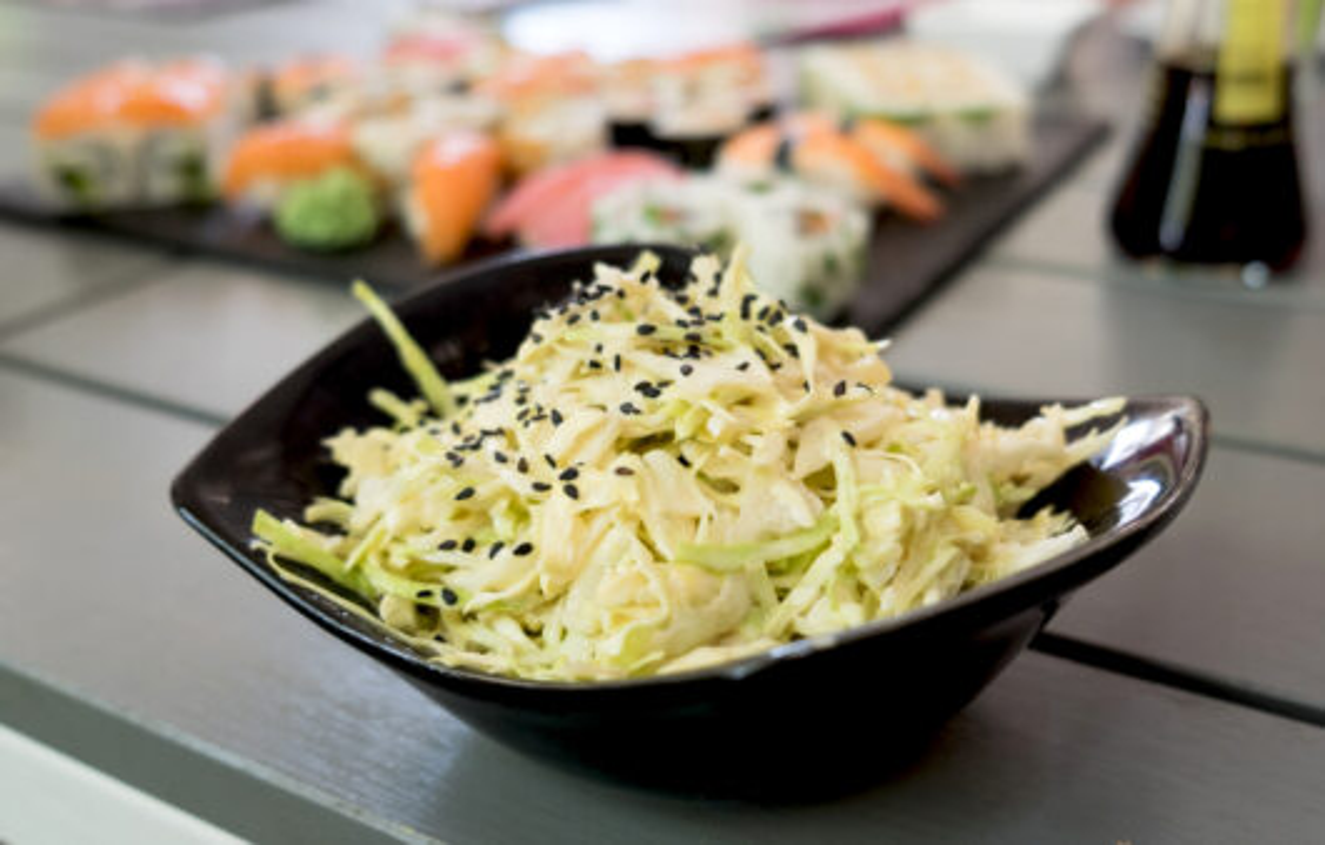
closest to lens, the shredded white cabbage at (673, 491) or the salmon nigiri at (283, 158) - The shredded white cabbage
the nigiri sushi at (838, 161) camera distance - 65.0 cm
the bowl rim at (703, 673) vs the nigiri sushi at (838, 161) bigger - The bowl rim
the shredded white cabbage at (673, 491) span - 15.0 cm
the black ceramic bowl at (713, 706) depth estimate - 33.4 cm
